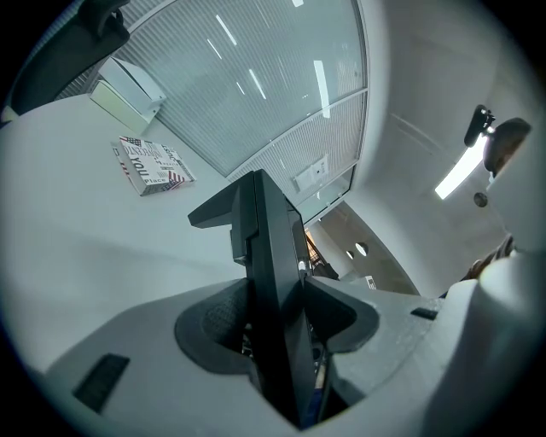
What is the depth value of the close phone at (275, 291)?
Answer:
9.0cm
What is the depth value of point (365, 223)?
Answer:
238.0cm
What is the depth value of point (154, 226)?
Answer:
21.3cm
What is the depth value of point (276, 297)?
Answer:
8.9cm
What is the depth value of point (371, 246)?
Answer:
339.6cm
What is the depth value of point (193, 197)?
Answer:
40.9cm
